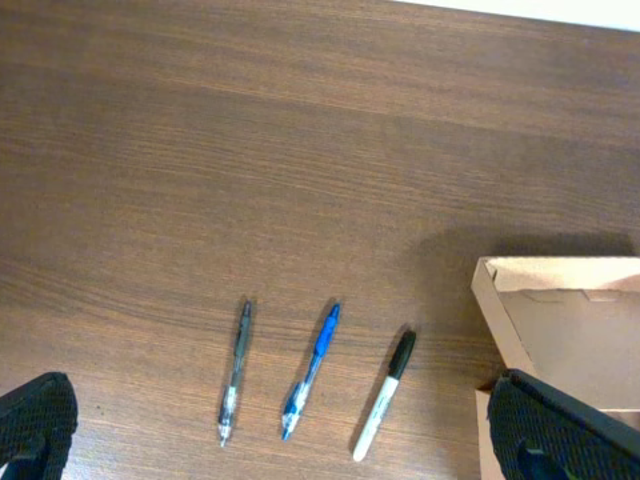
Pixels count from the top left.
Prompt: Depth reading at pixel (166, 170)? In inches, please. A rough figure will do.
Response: 19 inches

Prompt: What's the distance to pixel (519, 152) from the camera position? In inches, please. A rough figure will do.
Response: 20 inches

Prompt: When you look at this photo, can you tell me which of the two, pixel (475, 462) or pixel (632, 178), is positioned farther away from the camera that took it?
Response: Pixel (632, 178)

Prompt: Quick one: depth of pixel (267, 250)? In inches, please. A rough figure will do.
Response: 18 inches

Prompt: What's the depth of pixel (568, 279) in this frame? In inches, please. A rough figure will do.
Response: 18 inches

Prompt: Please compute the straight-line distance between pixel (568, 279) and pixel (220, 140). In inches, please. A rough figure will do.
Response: 15 inches

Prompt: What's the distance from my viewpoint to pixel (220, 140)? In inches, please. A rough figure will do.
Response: 19 inches

